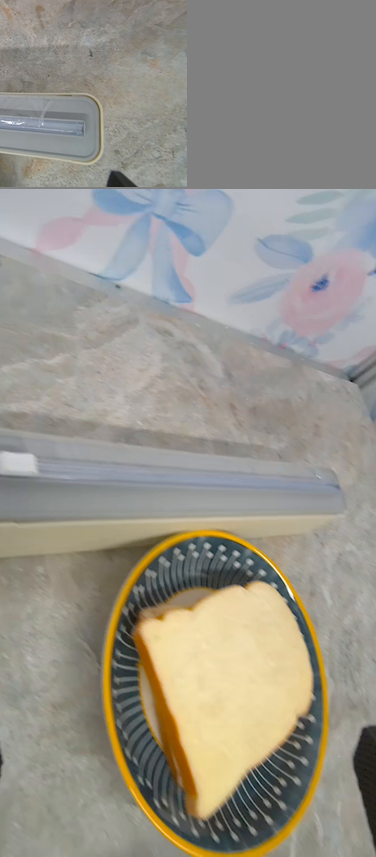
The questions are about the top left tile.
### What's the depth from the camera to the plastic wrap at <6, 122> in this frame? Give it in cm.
Close to 16.0 centimeters.

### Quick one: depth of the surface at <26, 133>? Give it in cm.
It's roughly 16.2 centimeters from the lens.

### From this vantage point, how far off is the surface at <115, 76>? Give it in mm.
About 232 millimeters from the camera.

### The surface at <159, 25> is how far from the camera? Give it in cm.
I'd say 23.8 centimeters.

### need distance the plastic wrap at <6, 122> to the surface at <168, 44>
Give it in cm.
Roughly 18.6 centimeters.

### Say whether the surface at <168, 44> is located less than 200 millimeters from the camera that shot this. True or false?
false

